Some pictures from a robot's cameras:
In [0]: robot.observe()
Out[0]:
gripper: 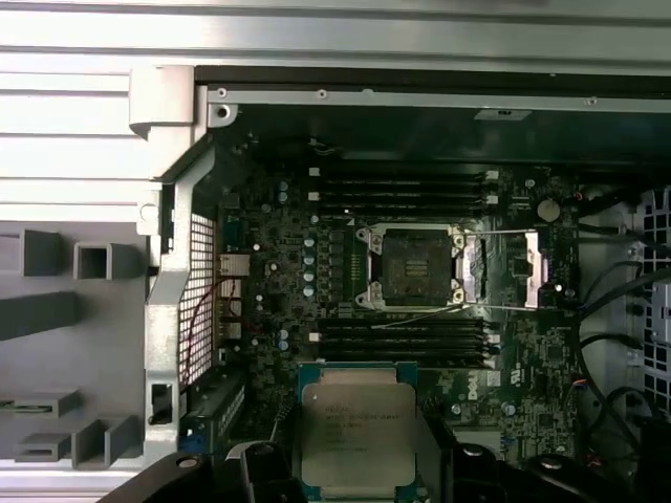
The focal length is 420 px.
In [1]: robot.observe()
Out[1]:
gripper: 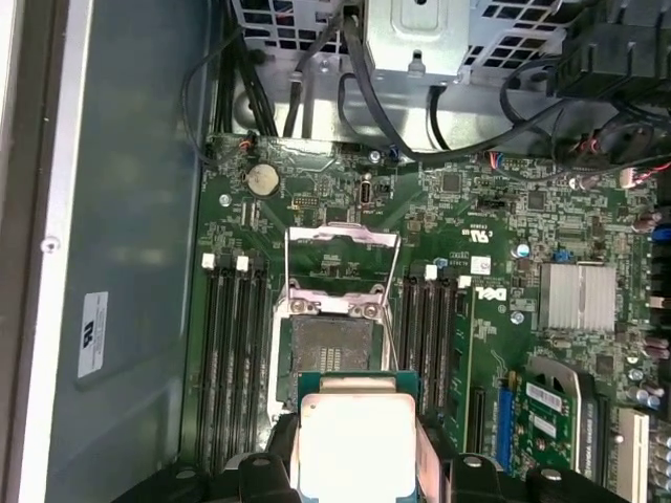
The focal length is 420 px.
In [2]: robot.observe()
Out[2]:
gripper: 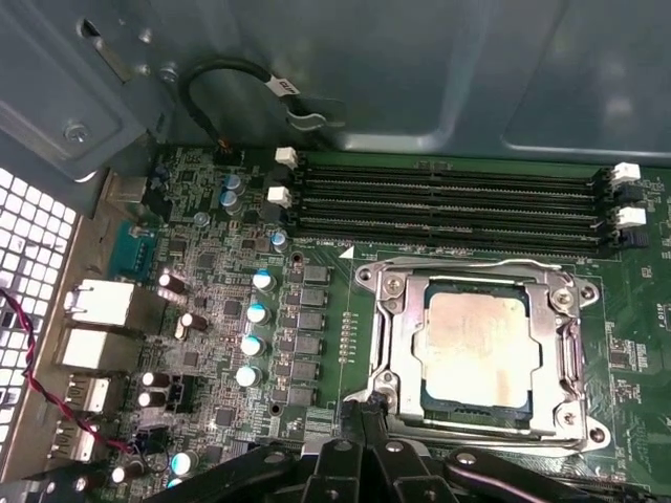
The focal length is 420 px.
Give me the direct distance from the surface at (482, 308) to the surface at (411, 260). ~1.4 in
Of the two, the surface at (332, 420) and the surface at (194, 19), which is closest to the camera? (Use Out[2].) the surface at (194, 19)
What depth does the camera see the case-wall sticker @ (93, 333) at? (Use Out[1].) ~6.0 in
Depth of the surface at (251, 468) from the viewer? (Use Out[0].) ~4.0 in
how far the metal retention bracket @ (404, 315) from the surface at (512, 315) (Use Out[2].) ~1.7 in
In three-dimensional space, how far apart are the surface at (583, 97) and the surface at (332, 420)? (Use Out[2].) ~6.4 in
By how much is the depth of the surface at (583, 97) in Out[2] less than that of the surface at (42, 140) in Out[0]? 8.4 in
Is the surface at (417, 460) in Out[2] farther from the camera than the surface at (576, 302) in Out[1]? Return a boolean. false
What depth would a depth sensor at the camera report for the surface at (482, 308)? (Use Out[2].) ~6.7 in
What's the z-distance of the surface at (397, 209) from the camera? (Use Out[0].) ~14.0 in
